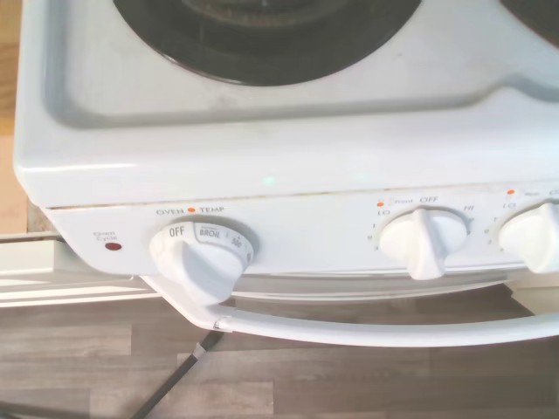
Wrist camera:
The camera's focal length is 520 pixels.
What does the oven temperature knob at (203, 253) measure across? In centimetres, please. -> 5.4
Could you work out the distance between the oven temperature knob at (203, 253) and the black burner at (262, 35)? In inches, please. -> 4.8
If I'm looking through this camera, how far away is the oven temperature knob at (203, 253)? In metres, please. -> 0.291
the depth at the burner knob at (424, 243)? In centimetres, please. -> 29.0
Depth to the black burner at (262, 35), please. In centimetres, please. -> 27.3
